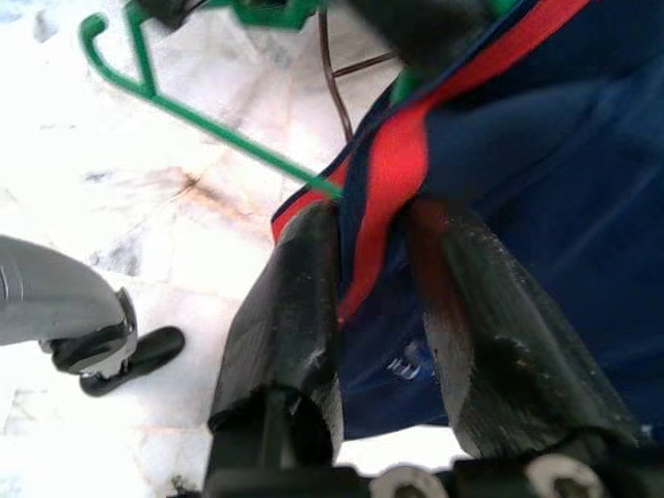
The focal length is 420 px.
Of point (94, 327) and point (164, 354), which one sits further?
point (164, 354)

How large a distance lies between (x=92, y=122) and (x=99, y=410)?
61.6cm

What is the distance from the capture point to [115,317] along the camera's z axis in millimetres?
462

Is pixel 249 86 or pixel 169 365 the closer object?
pixel 169 365

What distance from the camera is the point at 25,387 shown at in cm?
71.0

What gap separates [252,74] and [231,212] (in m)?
0.397

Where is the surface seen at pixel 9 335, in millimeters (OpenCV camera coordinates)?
(-258, 74, 329)

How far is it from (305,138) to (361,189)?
0.957 metres

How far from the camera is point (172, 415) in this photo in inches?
28.58

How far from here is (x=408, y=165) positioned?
8.0 cm

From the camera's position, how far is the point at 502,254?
0.221 ft

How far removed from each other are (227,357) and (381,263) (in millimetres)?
39

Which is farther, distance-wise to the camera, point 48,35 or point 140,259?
point 48,35

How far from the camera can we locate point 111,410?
71.5 centimetres

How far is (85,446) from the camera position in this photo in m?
0.690

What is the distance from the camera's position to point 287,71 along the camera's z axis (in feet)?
3.557

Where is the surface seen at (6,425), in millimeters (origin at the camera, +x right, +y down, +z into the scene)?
(-543, 304, 687)

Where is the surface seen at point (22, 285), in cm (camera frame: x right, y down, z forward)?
(-23.7, 3.3, 31.3)

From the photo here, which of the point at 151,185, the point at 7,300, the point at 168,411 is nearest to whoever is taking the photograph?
the point at 7,300

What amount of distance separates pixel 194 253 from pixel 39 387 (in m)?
0.348

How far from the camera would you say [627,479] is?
0.178ft

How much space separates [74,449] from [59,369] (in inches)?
13.82

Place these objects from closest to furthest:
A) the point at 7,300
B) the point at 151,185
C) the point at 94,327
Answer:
the point at 7,300
the point at 94,327
the point at 151,185
